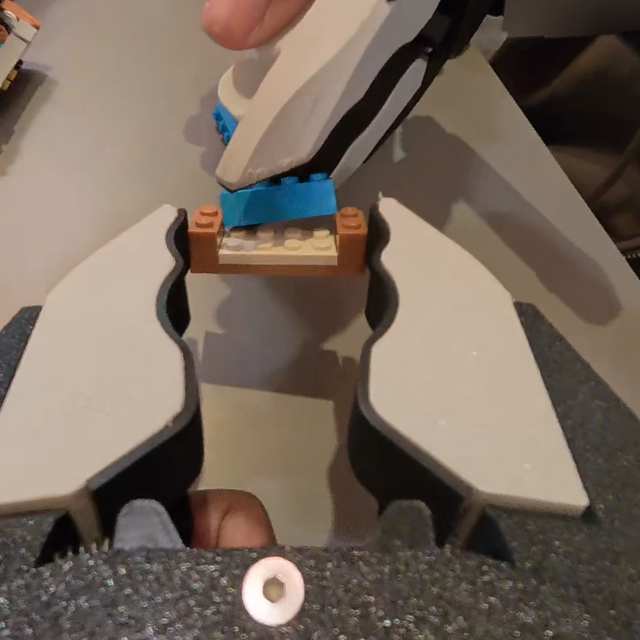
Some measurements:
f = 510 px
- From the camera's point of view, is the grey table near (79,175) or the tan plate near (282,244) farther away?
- The grey table
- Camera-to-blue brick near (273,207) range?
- 5.1 inches
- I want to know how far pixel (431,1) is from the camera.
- 5.0 inches
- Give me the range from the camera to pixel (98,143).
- 8.4 inches
